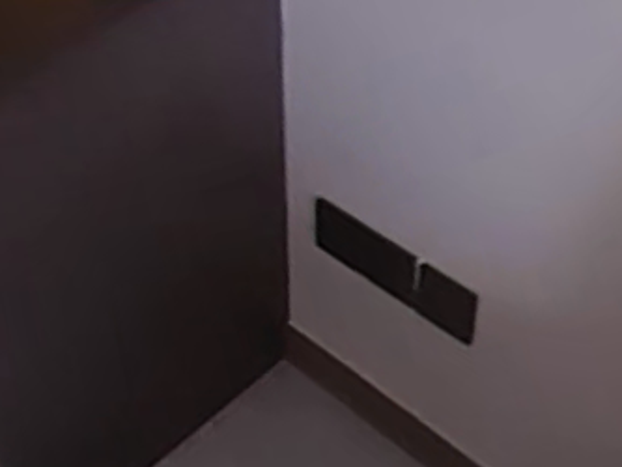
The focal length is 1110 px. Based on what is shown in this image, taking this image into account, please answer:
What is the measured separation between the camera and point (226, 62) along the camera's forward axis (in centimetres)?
136.7

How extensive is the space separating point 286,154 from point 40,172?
1.153 ft

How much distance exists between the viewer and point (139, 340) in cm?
171.7

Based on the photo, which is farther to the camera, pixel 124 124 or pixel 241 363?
pixel 241 363

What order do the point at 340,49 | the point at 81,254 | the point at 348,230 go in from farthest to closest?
the point at 81,254 → the point at 348,230 → the point at 340,49

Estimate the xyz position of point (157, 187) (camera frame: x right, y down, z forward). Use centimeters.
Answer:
(-21.6, -6.5, 155.8)

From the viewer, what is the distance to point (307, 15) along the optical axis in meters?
1.317

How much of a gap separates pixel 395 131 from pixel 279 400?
0.556 meters

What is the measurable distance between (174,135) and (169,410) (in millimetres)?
493

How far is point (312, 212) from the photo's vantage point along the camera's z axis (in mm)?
1506

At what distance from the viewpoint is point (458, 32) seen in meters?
1.189

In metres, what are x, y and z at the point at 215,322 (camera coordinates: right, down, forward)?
(-0.146, 0.136, 1.696)

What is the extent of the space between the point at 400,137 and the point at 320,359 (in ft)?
1.446

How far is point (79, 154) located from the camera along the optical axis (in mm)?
1516

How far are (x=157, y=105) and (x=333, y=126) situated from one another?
0.768 ft

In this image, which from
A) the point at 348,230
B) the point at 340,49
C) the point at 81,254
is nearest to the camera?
the point at 340,49

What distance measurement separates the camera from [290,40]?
135.9 cm

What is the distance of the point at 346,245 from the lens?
1488 mm

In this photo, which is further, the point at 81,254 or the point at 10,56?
the point at 81,254

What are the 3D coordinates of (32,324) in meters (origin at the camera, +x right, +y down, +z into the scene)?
(-0.430, 0.141, 1.694)

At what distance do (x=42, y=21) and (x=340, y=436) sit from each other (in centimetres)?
75.6

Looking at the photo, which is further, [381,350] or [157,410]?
[157,410]

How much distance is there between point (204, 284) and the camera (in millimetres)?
1668
